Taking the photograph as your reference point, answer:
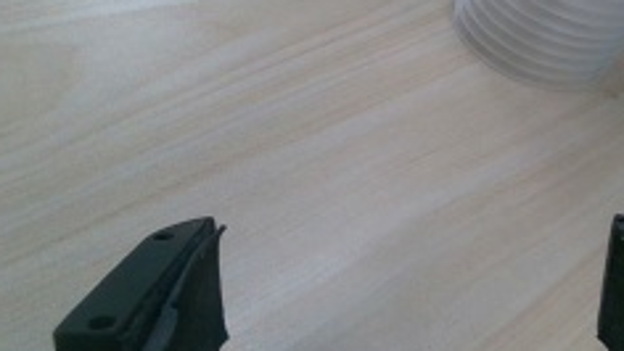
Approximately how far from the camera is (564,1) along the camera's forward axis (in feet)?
0.63

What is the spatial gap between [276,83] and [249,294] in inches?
3.05

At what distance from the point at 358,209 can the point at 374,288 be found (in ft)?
0.09

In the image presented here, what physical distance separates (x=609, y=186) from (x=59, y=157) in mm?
177

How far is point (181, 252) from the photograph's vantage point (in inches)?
3.30

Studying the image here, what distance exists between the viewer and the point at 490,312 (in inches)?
6.18

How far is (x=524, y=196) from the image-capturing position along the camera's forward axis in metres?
0.18

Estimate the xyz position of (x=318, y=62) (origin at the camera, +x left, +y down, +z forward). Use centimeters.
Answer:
(-0.3, -4.0, 20.6)

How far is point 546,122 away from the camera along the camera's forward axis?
208 mm

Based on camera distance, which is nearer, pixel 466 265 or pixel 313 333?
pixel 313 333

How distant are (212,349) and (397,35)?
0.16m

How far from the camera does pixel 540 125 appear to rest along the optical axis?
20.7 cm

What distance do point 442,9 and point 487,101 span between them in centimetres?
5.1

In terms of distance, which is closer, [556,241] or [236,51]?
[556,241]

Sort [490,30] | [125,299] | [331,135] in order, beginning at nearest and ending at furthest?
[125,299] → [331,135] → [490,30]

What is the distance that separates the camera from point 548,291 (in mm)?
164

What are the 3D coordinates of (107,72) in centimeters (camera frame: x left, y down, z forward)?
(6.3, -3.2, 18.6)

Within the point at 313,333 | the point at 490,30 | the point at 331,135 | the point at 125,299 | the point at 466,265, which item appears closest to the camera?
the point at 125,299

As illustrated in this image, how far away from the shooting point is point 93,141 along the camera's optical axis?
170mm

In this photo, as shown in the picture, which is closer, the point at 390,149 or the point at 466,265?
the point at 466,265

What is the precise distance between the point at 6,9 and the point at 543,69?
185 mm

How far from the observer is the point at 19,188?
0.16m

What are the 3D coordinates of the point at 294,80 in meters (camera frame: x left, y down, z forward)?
(0.005, -0.032, 0.198)
